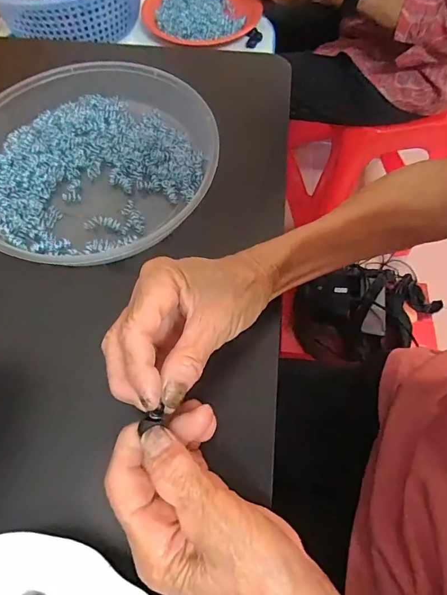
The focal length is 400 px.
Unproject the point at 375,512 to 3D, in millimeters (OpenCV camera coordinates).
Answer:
(132, 186, 378)

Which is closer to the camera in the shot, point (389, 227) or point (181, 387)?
point (181, 387)

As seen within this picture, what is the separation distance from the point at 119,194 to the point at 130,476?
246mm

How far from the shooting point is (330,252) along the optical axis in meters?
0.307

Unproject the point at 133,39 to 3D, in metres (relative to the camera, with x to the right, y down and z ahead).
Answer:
(-0.154, -0.441, 0.639)

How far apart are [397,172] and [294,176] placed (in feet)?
2.321

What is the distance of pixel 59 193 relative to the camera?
35.6 centimetres

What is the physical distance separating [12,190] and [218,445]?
284 mm

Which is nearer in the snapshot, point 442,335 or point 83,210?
point 83,210

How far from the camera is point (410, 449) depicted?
39.3 centimetres

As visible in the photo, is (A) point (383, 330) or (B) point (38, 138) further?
(A) point (383, 330)

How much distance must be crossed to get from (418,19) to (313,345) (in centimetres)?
62.2

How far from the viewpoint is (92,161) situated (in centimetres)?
37.1

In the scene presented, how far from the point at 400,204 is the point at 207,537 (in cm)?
26.5

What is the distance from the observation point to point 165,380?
22.6cm

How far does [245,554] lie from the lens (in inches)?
7.64

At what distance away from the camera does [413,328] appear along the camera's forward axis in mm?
945

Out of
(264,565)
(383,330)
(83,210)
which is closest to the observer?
(264,565)

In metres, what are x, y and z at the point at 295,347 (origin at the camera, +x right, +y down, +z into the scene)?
(0.157, 0.106, 0.910)

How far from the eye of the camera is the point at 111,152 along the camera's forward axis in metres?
0.375

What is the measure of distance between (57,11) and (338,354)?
0.807m

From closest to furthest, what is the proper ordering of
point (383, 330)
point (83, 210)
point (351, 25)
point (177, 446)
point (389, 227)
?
point (177, 446) → point (389, 227) → point (83, 210) → point (351, 25) → point (383, 330)

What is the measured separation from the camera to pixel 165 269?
24.5 centimetres
